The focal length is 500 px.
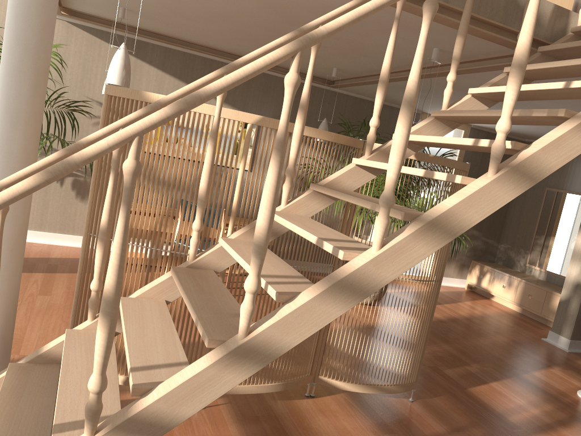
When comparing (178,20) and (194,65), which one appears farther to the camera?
(194,65)

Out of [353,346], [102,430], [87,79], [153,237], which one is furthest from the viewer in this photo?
[87,79]

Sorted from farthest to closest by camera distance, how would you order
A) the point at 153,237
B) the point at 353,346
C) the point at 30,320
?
the point at 353,346
the point at 30,320
the point at 153,237

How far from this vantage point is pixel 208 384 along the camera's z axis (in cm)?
158

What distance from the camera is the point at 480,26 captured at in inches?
118

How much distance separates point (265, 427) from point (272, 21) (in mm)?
2991

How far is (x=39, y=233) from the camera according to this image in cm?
549

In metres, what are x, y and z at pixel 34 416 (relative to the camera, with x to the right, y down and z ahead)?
(-0.96, 0.74, 1.88)

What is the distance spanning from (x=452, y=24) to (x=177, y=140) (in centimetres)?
368

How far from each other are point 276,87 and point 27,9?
13.4 feet

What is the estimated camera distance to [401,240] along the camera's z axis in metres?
1.74

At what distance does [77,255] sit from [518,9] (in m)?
4.58

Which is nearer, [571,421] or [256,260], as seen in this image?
[256,260]

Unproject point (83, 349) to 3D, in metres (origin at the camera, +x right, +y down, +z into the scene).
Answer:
(-0.87, 0.56, 2.12)

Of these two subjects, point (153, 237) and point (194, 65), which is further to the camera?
point (194, 65)

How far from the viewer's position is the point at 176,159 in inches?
101

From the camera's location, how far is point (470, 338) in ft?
16.9

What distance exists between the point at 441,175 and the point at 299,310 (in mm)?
801

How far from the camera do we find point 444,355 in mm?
4504

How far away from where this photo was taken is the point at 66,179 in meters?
5.50

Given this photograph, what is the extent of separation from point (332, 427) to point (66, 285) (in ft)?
8.79

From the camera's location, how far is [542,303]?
251 inches

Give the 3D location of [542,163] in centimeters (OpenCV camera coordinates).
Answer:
(95, -21, 190)
